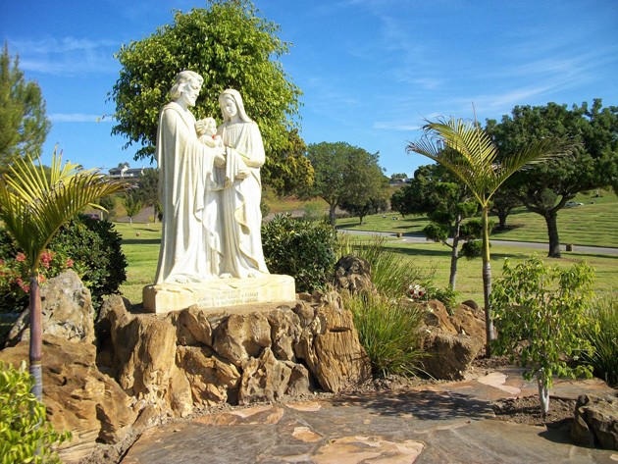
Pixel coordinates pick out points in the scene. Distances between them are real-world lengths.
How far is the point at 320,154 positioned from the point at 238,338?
1629 inches

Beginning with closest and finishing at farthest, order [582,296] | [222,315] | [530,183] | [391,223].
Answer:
[582,296]
[222,315]
[530,183]
[391,223]

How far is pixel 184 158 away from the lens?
21.2ft

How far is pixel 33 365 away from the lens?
3.74m

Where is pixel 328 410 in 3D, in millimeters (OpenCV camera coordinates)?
(197, 1839, 5473)

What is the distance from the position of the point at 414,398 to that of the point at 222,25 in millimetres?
12787

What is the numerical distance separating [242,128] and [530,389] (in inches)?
187

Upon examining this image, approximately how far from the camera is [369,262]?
9094 mm

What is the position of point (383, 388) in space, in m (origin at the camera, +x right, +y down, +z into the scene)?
(0.86, 1.82, 6.16)

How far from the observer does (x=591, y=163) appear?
72.2 ft

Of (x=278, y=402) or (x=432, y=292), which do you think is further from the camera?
(x=432, y=292)

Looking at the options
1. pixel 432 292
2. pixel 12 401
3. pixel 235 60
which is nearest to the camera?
pixel 12 401

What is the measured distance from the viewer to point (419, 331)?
21.7 ft

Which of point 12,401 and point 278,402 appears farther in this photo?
point 278,402

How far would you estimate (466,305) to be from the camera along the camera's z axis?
29.3ft

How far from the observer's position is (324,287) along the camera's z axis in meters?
8.52

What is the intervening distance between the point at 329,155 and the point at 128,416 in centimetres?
4257

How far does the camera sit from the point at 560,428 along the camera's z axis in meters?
4.90

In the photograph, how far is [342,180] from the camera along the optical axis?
45688 millimetres

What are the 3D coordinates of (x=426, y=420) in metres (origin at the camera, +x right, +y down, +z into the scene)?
(1.13, 1.82, 5.12)

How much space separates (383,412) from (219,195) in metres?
3.36

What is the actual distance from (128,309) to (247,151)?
8.23 feet

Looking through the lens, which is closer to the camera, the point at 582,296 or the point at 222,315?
the point at 582,296
